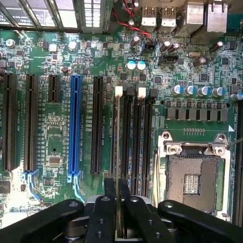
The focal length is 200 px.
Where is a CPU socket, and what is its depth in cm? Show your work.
Pixel: (194, 174)
Opposite edges: (154, 174), (229, 177)
Apparent size = √((229 − 154)² + (177 − 174)²) = 75 px
True size ≈ 7.6 cm
Depth = focal length × true size / apparent size = 200 × 7.6 / 75 = 20.3 cm
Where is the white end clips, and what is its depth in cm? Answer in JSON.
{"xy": [119, 91], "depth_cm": 17.3}
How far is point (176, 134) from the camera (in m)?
0.194
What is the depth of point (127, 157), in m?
0.190
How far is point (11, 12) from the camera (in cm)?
15.8
